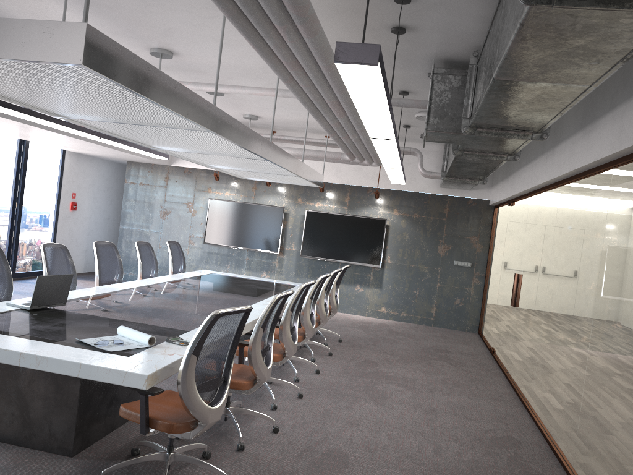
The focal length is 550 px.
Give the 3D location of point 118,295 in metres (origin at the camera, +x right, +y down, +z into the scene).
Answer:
(-1.99, 0.58, 5.50)

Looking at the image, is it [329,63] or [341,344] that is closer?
[329,63]

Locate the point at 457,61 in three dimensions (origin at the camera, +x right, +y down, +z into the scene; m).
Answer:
(1.30, -1.63, 5.08)

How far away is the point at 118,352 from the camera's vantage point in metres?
3.45

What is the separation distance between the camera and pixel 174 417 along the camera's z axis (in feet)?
10.7

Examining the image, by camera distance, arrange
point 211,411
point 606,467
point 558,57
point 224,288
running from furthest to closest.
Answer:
point 224,288 > point 606,467 > point 211,411 > point 558,57

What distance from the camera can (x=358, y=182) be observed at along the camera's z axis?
10.8 metres

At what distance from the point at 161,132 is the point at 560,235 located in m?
3.92

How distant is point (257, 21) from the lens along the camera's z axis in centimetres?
311

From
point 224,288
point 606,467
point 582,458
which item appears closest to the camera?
point 606,467

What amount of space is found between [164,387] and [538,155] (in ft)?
15.9

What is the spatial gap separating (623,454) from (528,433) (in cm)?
182

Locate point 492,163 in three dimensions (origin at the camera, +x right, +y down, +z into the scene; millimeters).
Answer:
(2131, -892, 6620)

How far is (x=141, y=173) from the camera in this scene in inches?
459

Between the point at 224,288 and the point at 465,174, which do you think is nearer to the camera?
the point at 224,288

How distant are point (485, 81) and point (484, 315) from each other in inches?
279

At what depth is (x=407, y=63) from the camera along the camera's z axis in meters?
5.32

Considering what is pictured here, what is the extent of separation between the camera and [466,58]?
4.97 metres

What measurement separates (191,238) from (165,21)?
6885 millimetres

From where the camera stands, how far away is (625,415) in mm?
3385

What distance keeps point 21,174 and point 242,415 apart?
24.7 feet

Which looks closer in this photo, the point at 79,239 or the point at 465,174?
the point at 465,174

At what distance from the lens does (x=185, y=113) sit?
143 inches
